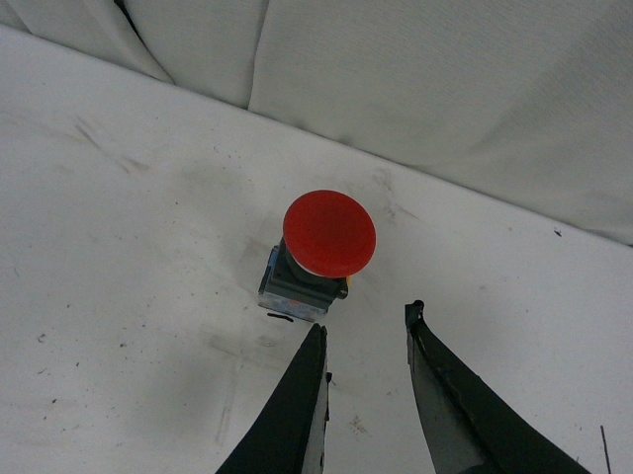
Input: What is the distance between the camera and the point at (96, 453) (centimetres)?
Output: 16.3 cm.
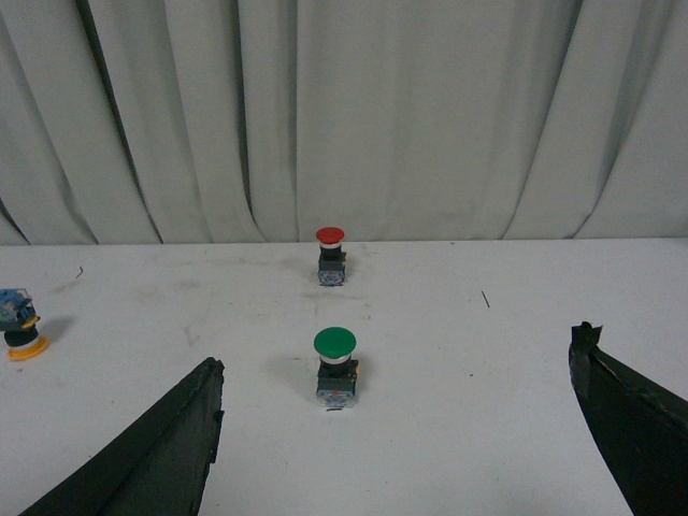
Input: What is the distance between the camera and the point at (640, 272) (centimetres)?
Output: 61.8 cm.
